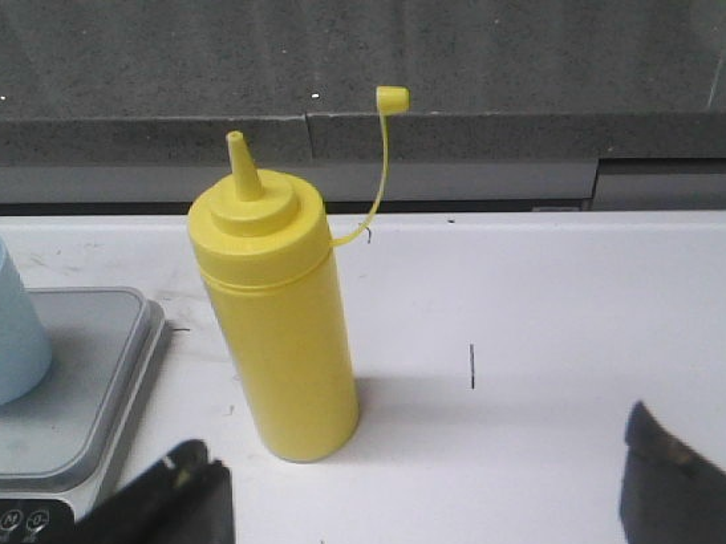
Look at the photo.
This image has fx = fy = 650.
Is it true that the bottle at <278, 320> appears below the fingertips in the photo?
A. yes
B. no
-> B.
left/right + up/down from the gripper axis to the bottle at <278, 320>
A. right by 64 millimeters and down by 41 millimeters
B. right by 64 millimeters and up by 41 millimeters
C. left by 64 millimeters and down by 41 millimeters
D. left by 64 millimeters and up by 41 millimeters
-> C.
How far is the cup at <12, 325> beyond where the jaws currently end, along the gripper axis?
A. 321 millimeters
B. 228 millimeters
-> B.
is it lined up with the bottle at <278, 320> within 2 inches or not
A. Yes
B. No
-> B.
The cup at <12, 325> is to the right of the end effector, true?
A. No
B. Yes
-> A.
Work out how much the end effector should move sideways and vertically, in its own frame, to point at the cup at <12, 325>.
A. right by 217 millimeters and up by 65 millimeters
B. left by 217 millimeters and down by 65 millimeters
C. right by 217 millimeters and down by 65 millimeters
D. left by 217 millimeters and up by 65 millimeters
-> B.
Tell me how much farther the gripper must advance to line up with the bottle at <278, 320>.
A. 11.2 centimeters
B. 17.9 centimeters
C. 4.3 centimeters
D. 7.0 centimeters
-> B.
